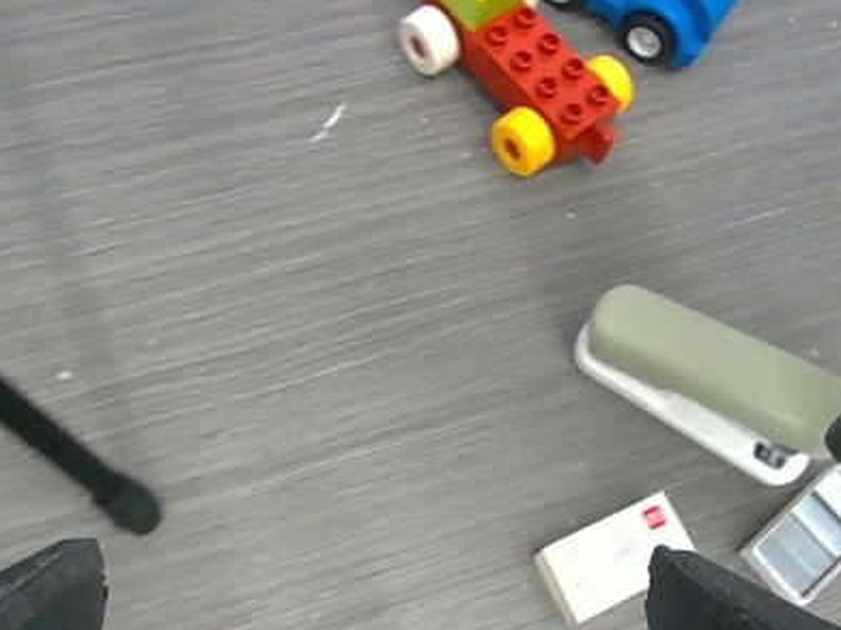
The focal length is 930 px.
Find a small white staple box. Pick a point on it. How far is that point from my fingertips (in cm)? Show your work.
Where the fingertips would meet: pixel (369, 562), depth ≈ 14.9 cm
Small white staple box: pixel (594, 564), depth ≈ 35.2 cm
Ahead = object depth - fingertip depth = 35.2 - 14.9 = 20.3 cm
Right of the fingertips ≈ 8.1 cm
Down from the fingertips ≈ 2.6 cm
Straight-line distance = √(ahead² + right² + down²) = √(20.3² + 8.1² + 2.6²) = 22.0 cm
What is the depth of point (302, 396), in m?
0.38
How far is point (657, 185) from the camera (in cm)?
41.9
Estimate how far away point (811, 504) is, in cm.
37.5
